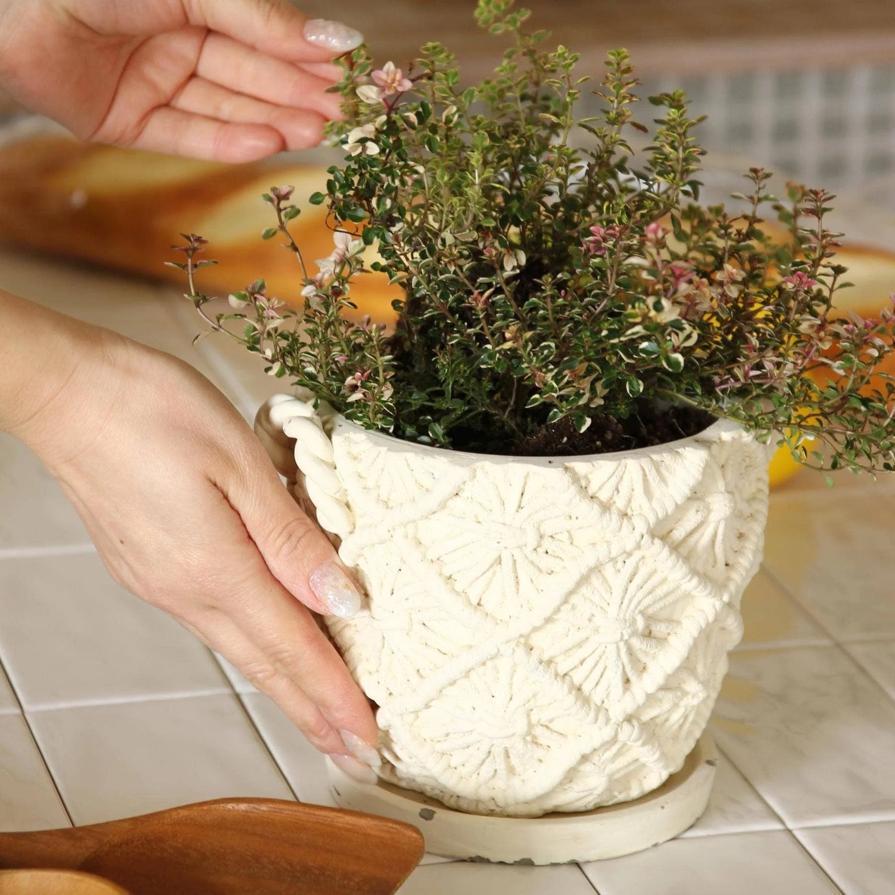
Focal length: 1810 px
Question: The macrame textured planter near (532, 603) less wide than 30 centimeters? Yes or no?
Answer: Yes.

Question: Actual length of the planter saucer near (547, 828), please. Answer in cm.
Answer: About 12.4 centimeters.

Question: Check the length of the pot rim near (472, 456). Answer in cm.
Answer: About 13.0 centimeters.

